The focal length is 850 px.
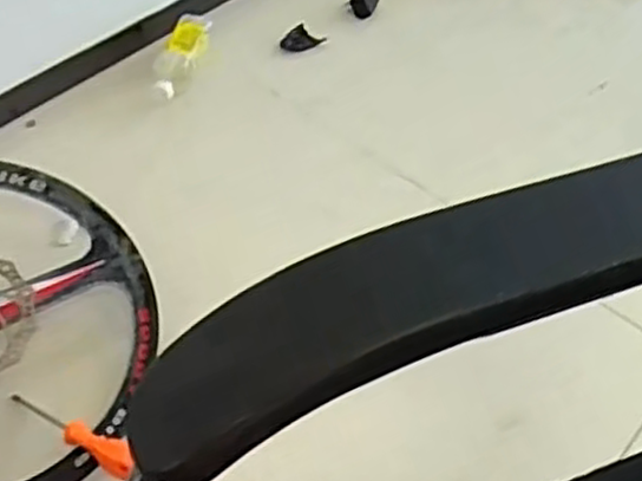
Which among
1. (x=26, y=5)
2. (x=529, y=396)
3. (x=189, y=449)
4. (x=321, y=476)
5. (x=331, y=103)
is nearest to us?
(x=189, y=449)

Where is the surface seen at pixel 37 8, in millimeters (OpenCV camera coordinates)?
(-387, -316, 1173)

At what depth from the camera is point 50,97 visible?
4.211 ft

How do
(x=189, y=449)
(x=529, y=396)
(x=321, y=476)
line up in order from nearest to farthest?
(x=189, y=449) < (x=321, y=476) < (x=529, y=396)

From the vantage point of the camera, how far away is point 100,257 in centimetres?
100.3

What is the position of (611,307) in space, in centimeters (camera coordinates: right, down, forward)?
(35.9, 8.3, 104.3)

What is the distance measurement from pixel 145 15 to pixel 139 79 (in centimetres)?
12.1

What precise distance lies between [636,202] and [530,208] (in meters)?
0.037

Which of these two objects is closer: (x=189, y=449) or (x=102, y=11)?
(x=189, y=449)

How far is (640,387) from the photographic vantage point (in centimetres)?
101.3

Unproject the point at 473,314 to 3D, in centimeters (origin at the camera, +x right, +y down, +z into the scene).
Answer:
(4.7, 2.3, 26.1)

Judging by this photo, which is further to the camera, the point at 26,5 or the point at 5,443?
the point at 26,5

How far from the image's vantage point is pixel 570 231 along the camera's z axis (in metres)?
0.280

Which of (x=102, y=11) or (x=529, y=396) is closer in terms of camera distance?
(x=529, y=396)

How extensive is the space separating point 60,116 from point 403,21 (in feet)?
1.922

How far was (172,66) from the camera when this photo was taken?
50.40 inches

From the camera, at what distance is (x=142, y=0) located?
4.263 feet

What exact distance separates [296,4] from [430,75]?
0.855ft

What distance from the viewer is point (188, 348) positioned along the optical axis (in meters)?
0.282

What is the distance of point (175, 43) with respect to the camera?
4.258 ft

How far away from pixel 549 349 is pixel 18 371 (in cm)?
61.4

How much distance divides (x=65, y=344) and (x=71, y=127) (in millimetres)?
365

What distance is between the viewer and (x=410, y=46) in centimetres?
139.1
